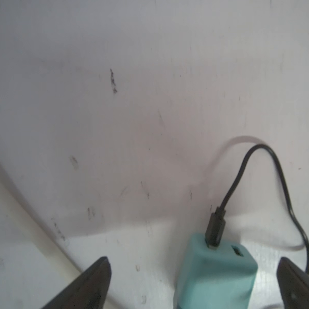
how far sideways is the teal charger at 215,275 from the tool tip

For the teal charger at 215,275: 0.8 in right.

